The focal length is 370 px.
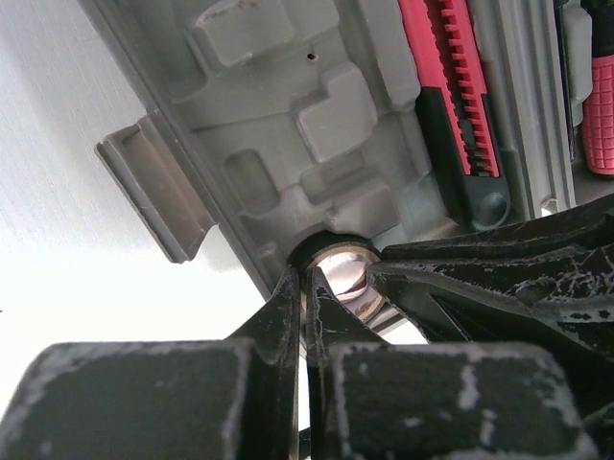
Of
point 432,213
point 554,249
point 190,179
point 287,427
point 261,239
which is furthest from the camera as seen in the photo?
point 432,213

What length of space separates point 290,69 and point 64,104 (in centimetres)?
7.5

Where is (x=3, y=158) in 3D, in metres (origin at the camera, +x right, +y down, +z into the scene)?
(-0.102, -0.024, 0.123)

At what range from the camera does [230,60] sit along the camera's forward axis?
0.11 m

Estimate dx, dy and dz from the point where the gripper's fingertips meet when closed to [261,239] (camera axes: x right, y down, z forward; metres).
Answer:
(-0.016, -0.015, -0.005)

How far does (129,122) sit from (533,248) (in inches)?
5.23

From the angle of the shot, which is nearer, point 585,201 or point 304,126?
point 304,126

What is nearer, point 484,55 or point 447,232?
point 484,55

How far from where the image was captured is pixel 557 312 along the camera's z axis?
0.07 m

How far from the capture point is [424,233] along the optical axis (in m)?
0.17

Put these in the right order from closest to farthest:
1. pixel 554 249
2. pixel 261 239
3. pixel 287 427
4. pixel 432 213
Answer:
pixel 287 427, pixel 554 249, pixel 261 239, pixel 432 213

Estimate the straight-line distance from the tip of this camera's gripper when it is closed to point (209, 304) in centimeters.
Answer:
4.6

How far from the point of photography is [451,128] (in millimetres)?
137

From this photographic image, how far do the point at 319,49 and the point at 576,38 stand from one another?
0.309ft

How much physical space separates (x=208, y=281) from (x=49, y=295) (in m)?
0.06

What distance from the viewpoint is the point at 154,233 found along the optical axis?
0.10 metres

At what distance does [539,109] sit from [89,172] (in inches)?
6.54

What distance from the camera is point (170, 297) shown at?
0.518 feet

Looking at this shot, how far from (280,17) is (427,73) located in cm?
5.3

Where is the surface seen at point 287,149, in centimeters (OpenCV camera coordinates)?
(-0.8, -2.9, 13.5)

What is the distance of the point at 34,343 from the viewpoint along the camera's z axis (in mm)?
151

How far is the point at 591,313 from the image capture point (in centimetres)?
6.9

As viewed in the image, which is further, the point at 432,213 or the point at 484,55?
the point at 432,213

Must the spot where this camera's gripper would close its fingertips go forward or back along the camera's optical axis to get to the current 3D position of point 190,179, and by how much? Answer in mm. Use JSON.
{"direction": "back", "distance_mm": 32}

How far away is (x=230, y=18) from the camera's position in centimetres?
10.6

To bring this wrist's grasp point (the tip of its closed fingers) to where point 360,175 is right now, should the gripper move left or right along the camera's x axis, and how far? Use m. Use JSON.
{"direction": "right", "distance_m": 0.022}

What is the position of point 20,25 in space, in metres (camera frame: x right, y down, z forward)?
(-0.087, -0.062, 0.111)
